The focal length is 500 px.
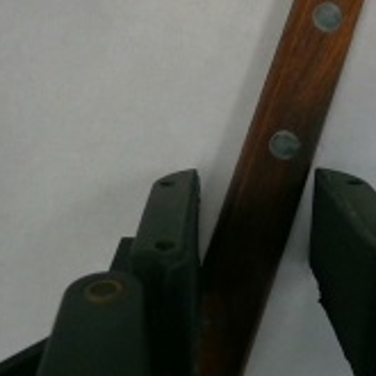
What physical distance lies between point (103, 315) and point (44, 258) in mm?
57

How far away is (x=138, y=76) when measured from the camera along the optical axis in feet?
0.360

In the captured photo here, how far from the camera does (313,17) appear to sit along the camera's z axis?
9.9 centimetres

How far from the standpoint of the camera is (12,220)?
0.376ft

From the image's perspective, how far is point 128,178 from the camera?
0.112 metres

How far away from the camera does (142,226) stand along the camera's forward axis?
0.078m

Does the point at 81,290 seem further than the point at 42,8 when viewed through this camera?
No

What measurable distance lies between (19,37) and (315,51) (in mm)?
64

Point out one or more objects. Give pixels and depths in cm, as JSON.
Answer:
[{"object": "handle", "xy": [281, 142], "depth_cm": 9.5}]

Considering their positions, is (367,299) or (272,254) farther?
(272,254)

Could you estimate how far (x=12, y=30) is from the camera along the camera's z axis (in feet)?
0.361

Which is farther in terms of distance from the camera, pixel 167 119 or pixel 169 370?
pixel 167 119

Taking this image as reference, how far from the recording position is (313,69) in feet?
0.328

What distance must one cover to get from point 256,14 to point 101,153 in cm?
4.6

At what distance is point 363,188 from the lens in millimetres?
87

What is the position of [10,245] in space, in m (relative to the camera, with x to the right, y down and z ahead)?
(-0.040, 0.013, 0.115)

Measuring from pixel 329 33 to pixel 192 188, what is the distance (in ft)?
0.139

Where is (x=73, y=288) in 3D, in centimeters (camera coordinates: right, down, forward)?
(-1.5, 1.3, 6.8)
